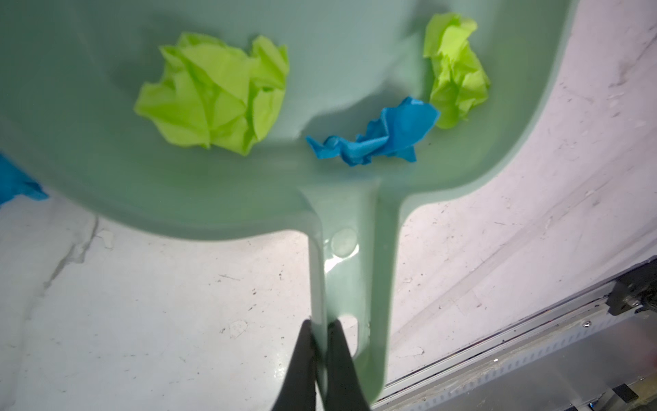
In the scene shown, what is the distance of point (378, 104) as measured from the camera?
0.303 ft

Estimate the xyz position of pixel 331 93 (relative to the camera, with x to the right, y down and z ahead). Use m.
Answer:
(0.003, -0.039, 0.089)

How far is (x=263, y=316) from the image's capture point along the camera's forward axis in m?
0.16

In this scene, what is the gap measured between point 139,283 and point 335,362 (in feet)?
0.39

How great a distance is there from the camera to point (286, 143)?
87mm

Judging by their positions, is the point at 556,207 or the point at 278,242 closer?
the point at 278,242

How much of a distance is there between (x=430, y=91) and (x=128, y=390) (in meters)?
0.27

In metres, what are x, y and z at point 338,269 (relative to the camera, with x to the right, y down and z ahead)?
(0.005, 0.021, 0.077)

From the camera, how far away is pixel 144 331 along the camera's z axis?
145mm

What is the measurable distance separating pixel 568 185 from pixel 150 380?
32.8cm

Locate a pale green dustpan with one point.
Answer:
(106, 170)

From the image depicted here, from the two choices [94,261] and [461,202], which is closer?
[94,261]

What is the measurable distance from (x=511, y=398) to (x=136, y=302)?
558 millimetres

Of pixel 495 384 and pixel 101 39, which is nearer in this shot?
pixel 101 39

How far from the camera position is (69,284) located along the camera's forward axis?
11.8 centimetres

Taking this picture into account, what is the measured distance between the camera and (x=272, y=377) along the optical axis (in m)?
0.20

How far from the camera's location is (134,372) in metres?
0.16

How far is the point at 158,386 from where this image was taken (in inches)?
6.87
